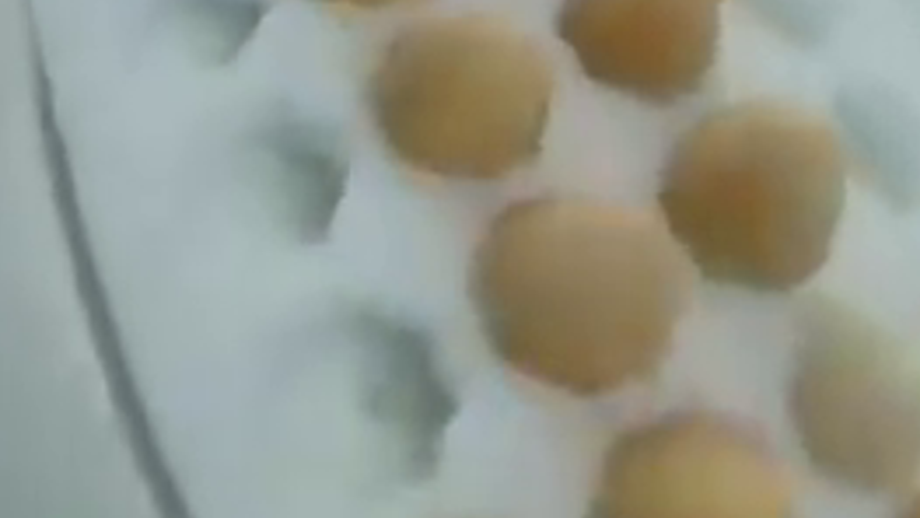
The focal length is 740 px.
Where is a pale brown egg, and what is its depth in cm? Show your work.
Location: (582, 281)
Edge pixels: (473, 267), (676, 318)
Span in pixels = √((676 − 473)² + (318 − 267)²) = 209 px
True span ≈ 4.3 cm
Distance = focal length × true span / span in pixels = 740 × 4.3 / 209 = 15.2 cm
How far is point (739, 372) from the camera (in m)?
0.15
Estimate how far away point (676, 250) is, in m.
0.15
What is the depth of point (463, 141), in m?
0.16
